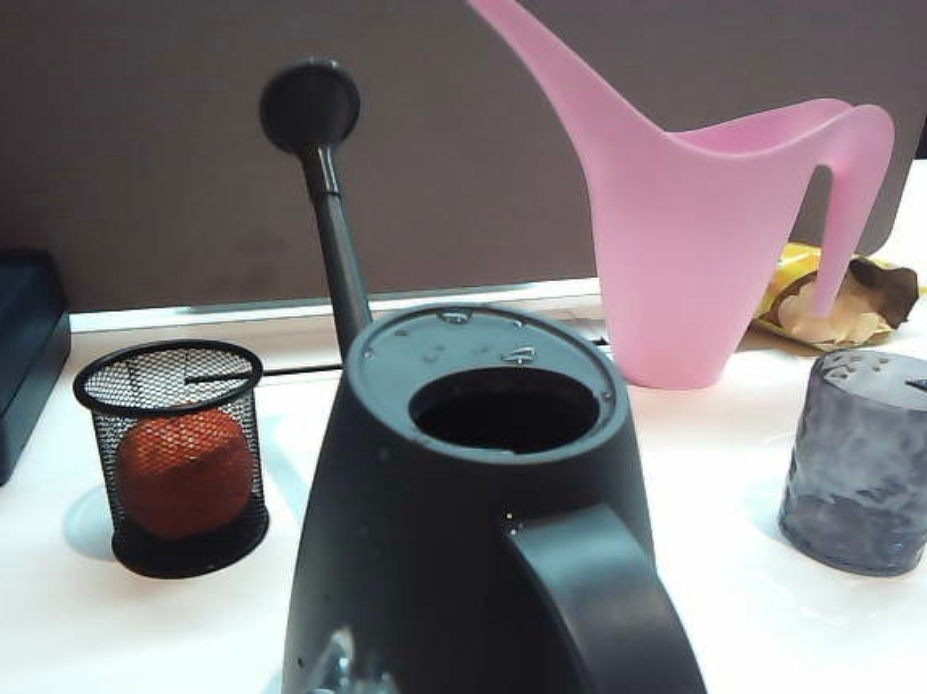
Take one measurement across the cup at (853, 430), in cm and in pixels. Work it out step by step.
Physical size ≈ 11.8 cm
Opposite edges: (853, 351), (853, 572)
Size in the image = 572 - 351 = 221 px
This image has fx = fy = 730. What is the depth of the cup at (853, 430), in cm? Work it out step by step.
Distance from the camera = focal length · physical size / size in the image = 730 · 11.8 / 221 = 39.0 cm
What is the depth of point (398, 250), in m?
0.712
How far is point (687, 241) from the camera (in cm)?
51.1
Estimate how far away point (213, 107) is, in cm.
60.8
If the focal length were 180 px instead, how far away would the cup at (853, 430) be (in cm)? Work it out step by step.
Distance from the camera = focal length · physical size / size in the image = 180 · 11.8 / 221 = 9.6 cm
